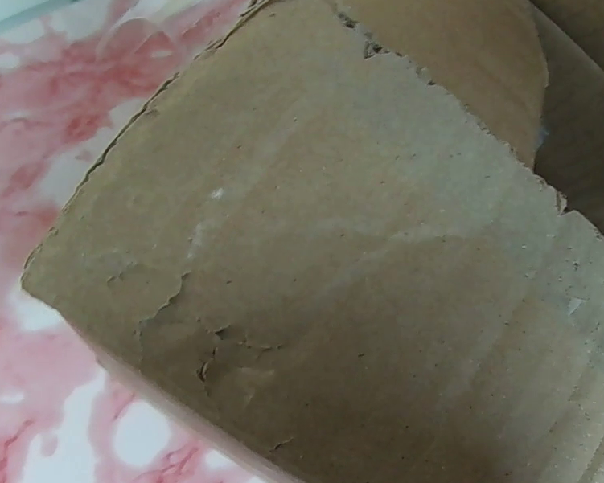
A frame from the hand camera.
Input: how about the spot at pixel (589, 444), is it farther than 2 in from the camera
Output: yes
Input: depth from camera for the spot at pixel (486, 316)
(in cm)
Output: 8.4 cm
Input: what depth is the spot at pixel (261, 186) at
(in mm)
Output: 80 mm
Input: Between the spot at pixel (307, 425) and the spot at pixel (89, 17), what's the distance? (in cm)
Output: 28.4 cm
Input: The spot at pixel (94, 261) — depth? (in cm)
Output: 7.4 cm
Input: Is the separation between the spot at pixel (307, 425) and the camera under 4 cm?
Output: no
